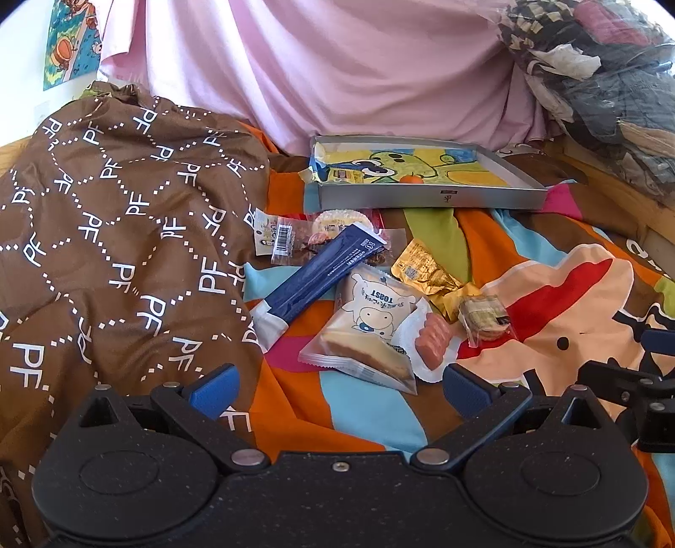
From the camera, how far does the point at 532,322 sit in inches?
11.85

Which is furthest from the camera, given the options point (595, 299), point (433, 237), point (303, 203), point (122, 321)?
point (303, 203)

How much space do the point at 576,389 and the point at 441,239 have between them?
318mm

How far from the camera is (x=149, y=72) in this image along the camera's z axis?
387 millimetres

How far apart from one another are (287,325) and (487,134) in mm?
591

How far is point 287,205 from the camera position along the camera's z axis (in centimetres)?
41.9

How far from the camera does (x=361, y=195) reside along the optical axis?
0.378m

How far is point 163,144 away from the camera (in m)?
0.333

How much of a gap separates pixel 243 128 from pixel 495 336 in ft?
1.503

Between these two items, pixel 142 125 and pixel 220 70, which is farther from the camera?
pixel 220 70

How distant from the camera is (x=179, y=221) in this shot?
0.292 meters

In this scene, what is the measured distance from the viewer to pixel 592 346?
23.5cm

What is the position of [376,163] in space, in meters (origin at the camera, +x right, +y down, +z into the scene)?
(0.061, -0.224, 0.524)

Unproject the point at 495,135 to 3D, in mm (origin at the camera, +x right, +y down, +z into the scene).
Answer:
(339, -342, 573)

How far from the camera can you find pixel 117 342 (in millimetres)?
196

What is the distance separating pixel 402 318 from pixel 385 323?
1.6 centimetres

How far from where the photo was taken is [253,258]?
0.345 m

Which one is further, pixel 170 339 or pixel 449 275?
pixel 449 275

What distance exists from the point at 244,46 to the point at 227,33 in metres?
0.049

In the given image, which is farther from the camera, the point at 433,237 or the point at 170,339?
the point at 433,237

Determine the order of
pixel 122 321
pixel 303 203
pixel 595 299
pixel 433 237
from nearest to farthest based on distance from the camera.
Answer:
pixel 122 321
pixel 595 299
pixel 433 237
pixel 303 203

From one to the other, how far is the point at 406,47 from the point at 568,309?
1.832ft

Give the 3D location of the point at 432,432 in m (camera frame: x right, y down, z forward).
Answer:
(0.066, 0.103, 0.207)
